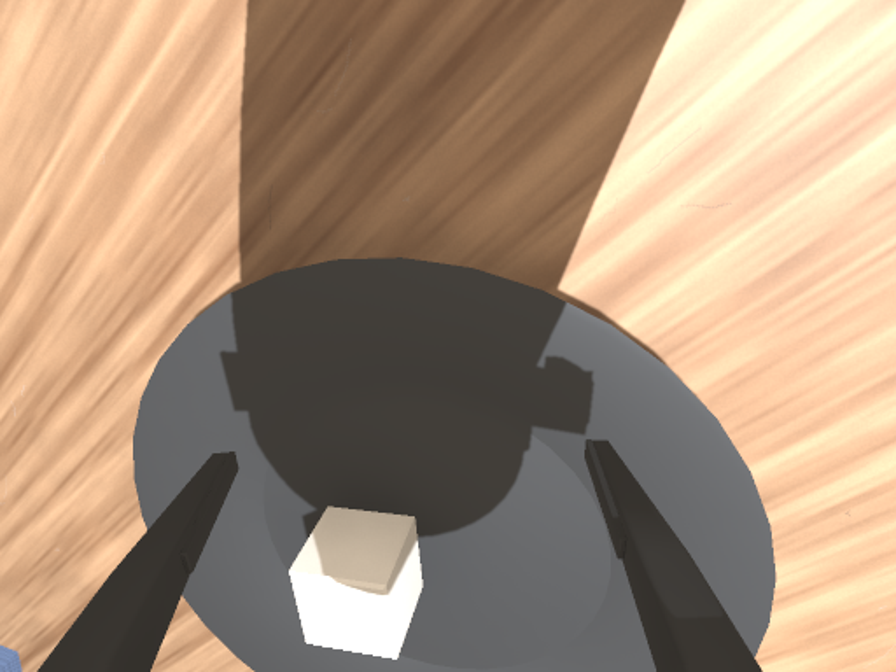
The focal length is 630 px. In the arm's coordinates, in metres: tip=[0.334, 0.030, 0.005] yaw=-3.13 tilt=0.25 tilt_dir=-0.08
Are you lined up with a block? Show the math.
Block: pixel (357, 581)
Going straight down, the gripper lands at: (468, 335)
Error right in the picture: about -0.035 m
Error up in the picture: about -0.083 m
Picture right, in the arm's axes = (cos(yaw), sin(yaw)) = (cos(-3.13), sin(-3.13)) = (-1.000, -0.012)
Picture up, in the arm's axes = (-sin(yaw), cos(yaw)) = (0.012, -1.000)
Move = error right * picture right + error up * picture up = -0.035 * (-1.000, -0.012) + (-0.083) * (0.012, -1.000) = (0.034, 0.083) m
New position = tip + move = (0.334, 0.030) + (0.034, 0.083) = (0.368, 0.113) m
Length of the move = sqrt(0.034^2 + 0.083^2) = 0.090 m
Lined up (within 0.02 m)? 0.090 >= 0.02, so no
